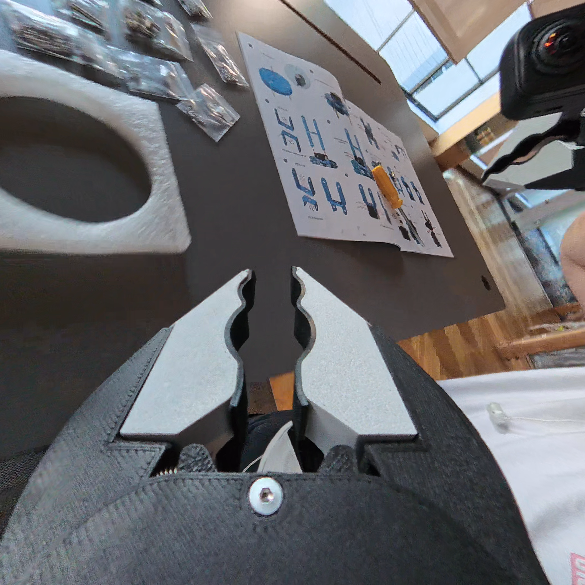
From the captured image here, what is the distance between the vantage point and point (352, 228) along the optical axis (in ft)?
1.125

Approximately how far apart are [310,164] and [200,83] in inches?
5.46

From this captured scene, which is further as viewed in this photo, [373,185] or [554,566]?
[373,185]

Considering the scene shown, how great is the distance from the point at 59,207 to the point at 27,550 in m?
0.163

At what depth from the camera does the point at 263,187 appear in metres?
0.275

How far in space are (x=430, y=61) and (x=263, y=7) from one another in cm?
556.0

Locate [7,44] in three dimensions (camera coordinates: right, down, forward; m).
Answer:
(-0.172, -0.149, 0.164)

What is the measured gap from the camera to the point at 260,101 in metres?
0.326

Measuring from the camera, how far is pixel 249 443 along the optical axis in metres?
0.269

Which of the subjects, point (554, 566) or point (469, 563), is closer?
point (469, 563)

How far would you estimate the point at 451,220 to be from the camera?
25.84 inches

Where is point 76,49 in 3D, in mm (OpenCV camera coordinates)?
(-150, -167, 190)

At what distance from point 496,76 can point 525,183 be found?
6.953 meters

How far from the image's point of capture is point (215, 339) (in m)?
0.089

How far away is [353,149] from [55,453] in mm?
441

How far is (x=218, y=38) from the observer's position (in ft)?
1.030

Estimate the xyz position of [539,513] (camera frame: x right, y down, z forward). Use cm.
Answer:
(18.4, 16.6, 22.5)

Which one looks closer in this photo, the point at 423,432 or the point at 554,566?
the point at 423,432

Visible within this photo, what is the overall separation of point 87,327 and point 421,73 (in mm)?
6110

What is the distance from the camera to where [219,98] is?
0.915 feet

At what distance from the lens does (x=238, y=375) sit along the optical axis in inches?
3.02

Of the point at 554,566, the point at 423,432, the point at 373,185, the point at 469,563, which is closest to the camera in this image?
the point at 469,563

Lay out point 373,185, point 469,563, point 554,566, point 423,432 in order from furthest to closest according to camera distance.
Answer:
point 373,185 → point 554,566 → point 423,432 → point 469,563
